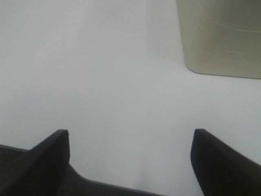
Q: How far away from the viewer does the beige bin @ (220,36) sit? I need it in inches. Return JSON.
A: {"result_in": 13.2}
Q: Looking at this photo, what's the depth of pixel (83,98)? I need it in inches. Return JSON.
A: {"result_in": 14.7}
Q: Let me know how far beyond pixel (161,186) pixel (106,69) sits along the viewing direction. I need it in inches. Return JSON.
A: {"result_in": 4.5}
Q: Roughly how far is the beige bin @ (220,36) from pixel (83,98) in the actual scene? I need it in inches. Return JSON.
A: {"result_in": 10.1}
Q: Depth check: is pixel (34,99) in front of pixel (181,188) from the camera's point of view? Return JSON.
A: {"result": false}
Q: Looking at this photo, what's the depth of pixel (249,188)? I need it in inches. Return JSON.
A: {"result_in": 2.7}
